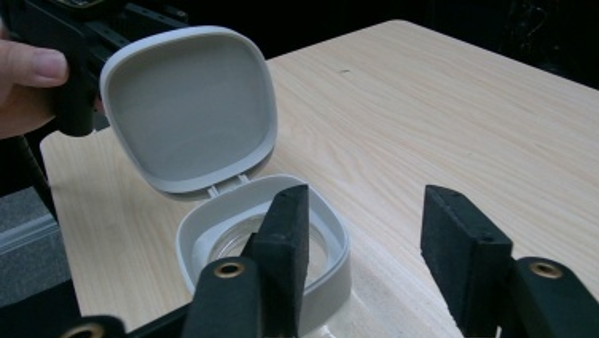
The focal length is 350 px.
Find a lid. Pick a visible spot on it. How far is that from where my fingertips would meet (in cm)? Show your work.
Where the fingertips would meet: at (364, 211), depth ≈ 11.2 cm
Lid: at (187, 102), depth ≈ 16.4 cm
Forward = object depth − fingertip depth = 16.4 − 11.2 = 5.2 cm
Right of the fingertips ≈ -8.0 cm
Down from the fingertips ≈ -4.8 cm
Total distance = √(forward² + right² + down²) = √(5.2² + (-8.0)² + (-4.8)²) = 10.7 cm
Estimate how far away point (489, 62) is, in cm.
51.4
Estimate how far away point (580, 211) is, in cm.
30.2
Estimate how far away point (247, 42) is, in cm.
16.0
